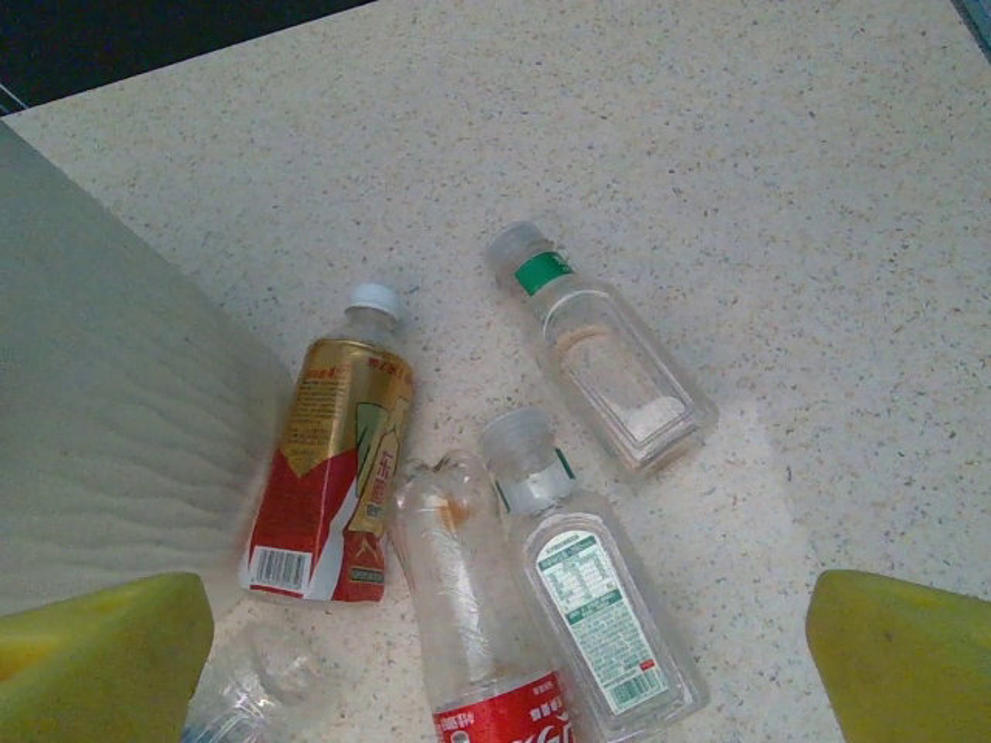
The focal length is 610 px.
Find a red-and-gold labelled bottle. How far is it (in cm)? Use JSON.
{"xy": [333, 466], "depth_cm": 30.4}
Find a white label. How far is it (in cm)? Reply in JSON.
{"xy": [596, 606], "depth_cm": 26.8}
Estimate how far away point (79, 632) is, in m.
0.070
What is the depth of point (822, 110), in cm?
39.4
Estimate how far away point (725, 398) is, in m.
0.346
